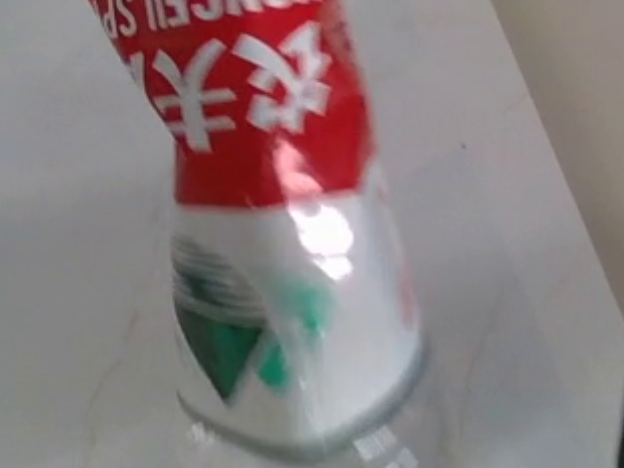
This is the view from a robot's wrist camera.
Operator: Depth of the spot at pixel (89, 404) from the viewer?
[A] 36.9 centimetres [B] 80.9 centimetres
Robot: A
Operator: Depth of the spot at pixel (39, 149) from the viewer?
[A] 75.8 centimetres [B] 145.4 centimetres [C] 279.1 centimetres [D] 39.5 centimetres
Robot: D
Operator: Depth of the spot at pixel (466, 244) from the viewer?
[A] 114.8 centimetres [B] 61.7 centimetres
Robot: B
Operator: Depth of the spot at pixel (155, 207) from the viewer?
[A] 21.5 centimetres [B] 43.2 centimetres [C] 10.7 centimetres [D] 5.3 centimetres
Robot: B
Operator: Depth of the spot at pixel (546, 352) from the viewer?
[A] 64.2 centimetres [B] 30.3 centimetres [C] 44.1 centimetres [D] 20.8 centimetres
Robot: A
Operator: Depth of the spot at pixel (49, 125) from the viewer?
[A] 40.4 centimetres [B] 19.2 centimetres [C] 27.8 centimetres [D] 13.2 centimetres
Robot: A
